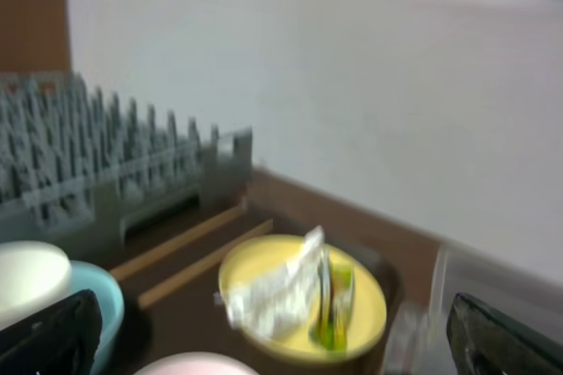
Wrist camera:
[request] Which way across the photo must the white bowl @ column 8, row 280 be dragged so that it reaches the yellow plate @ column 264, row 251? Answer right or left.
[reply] Right
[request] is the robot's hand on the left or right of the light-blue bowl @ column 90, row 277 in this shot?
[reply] Right
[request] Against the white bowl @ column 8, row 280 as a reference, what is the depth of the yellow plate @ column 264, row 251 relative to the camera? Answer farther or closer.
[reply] Farther
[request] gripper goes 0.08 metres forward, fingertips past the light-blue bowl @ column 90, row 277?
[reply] No
